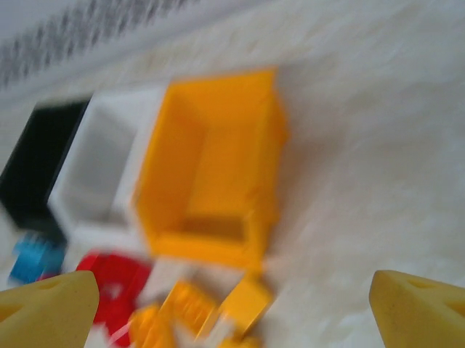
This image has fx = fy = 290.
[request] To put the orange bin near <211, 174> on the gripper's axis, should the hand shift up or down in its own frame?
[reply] down
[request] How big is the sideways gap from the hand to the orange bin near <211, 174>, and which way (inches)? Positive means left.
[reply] 1.0
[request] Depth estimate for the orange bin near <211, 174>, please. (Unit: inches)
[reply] 13.2
